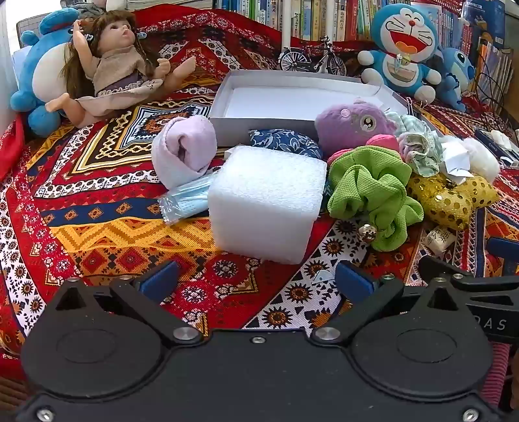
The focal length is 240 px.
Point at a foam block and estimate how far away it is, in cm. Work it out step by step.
Location: (266, 201)
Opposite edges: (208, 192), (318, 215)
Span in the image = √((318 − 208)² + (215 − 192)²) = 112 px
True span ≈ 5.9 cm
Depth = focal length × true span ÷ span in the image = 240 × 5.9 ÷ 112 = 12.6 cm
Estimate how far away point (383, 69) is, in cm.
45.5
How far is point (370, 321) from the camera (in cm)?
6.3
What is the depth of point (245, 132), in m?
0.24
